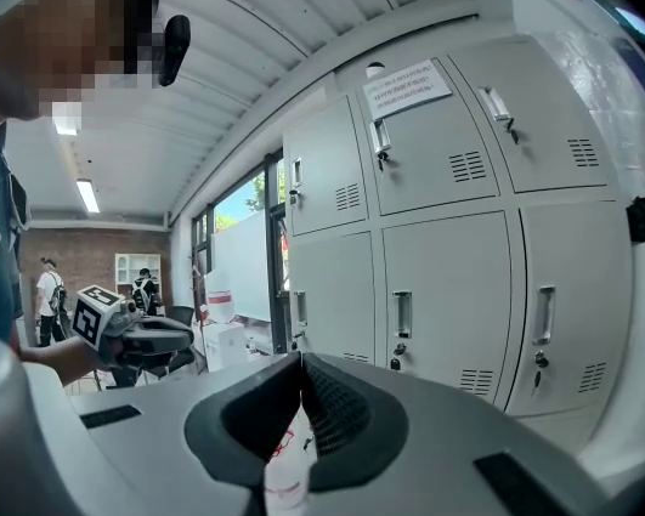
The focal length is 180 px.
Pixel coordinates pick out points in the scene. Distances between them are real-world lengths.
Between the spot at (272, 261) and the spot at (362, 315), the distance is 1.46m.
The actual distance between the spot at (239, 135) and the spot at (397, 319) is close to 2.17m.
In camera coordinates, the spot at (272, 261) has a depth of 1.79m.
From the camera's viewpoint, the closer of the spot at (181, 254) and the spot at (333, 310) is the spot at (333, 310).
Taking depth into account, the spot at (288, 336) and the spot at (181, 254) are 3.02m apart.
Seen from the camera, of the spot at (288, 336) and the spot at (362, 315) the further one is the spot at (288, 336).
